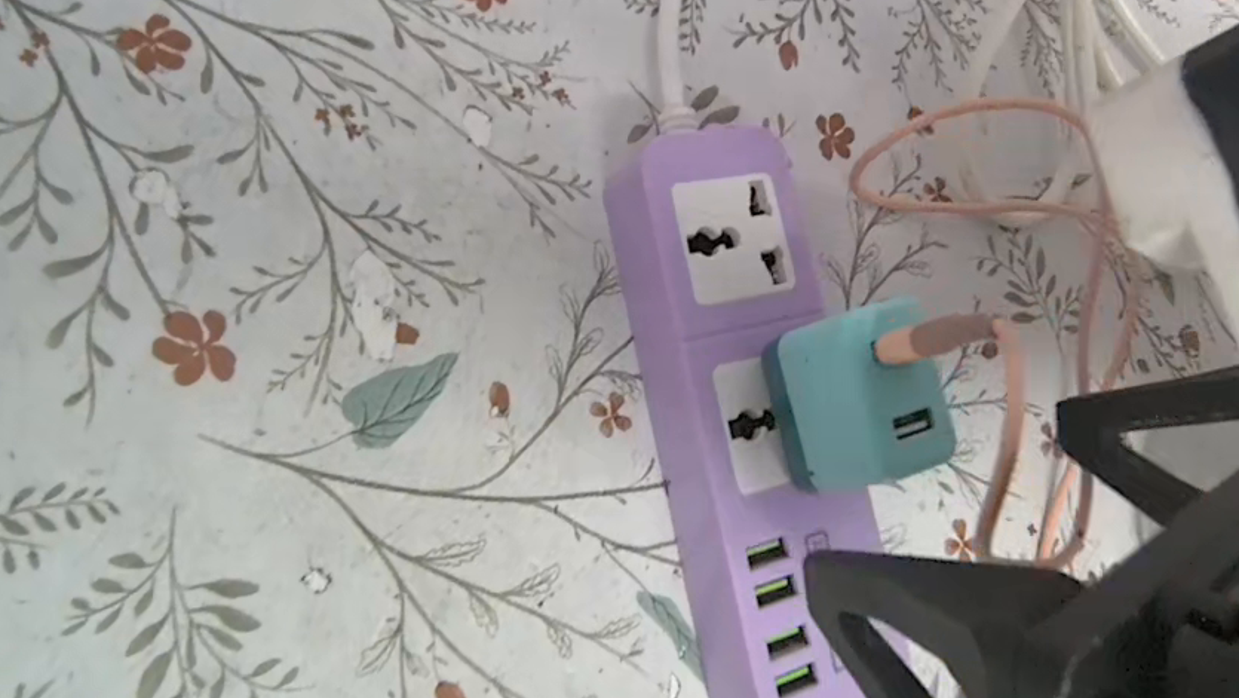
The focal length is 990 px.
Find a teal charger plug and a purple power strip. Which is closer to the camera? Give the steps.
Teal charger plug: at (862, 412), depth ≈ 24.8 cm
Purple power strip: at (704, 195), depth ≈ 28.9 cm
Comparison: 24.8 < 28.9
Closer to the camera: teal charger plug
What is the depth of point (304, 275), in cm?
25.8
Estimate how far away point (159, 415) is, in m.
0.24
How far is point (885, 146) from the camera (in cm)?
34.7
